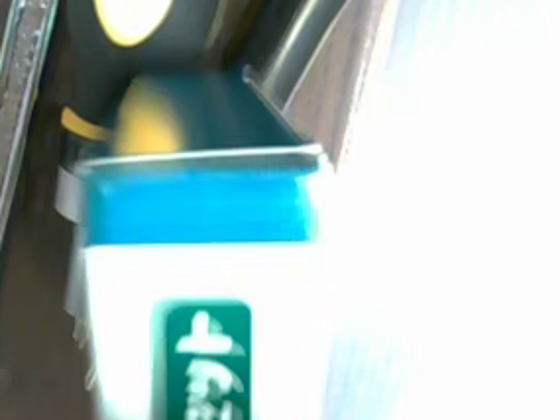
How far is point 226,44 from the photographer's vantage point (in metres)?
0.135

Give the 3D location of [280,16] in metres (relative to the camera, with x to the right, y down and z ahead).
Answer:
(-0.001, -0.039, 0.133)

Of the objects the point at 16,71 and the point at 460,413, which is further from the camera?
the point at 460,413

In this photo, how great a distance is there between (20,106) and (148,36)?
0.039m

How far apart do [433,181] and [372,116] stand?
0.022 m

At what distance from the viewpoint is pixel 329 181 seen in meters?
0.158

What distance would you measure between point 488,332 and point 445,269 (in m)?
0.021

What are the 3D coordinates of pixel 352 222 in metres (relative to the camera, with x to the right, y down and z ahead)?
(0.017, 0.003, 0.161)

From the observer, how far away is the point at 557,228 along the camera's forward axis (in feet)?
0.552

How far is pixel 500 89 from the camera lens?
0.160m

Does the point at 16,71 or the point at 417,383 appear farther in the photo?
the point at 417,383

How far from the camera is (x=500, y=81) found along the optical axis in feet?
0.524

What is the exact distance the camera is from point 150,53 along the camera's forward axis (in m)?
0.122

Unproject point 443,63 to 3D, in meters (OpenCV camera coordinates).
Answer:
(0.036, -0.033, 0.157)

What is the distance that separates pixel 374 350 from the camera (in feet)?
0.551

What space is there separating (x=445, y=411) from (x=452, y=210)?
0.175 ft

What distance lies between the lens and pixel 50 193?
14.9 cm

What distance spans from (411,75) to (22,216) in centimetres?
9.8

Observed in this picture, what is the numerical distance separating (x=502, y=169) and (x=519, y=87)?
0.063 feet

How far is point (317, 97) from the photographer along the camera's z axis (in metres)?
0.154

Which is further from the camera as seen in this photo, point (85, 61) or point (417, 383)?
point (417, 383)
